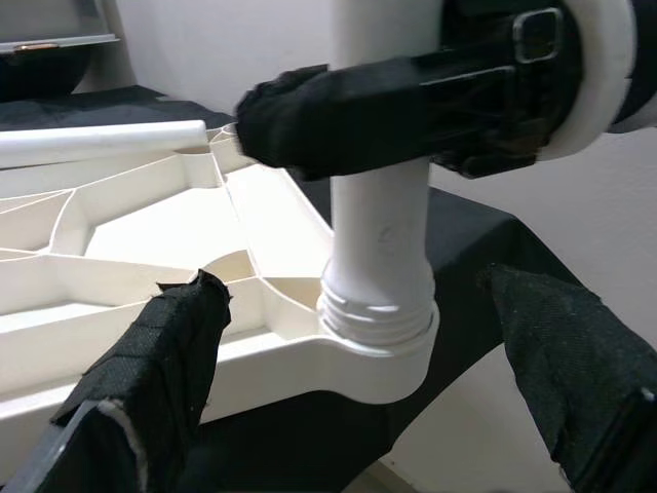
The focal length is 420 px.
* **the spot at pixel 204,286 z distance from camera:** 0.094 metres
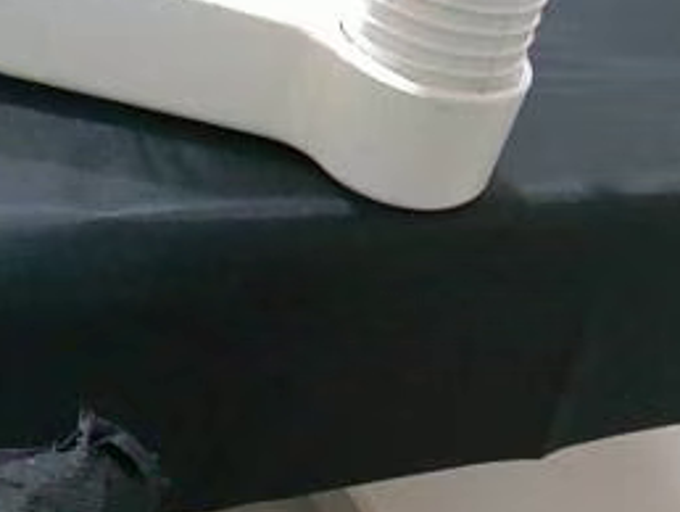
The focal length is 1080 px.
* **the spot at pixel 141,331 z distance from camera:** 0.295 metres
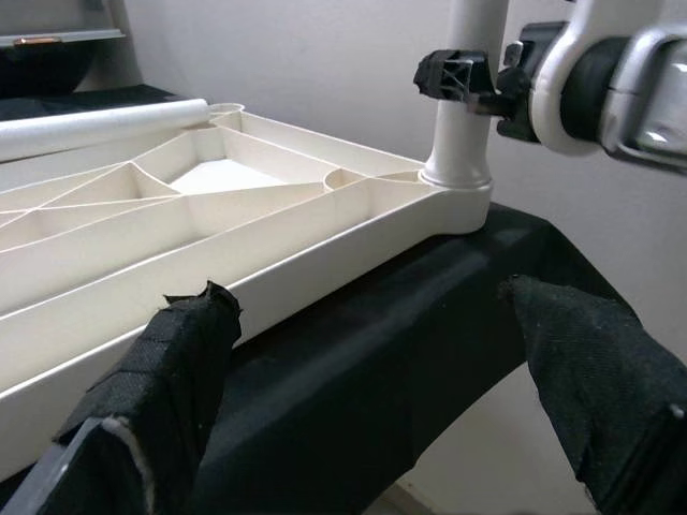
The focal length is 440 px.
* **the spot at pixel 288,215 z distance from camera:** 0.281 metres
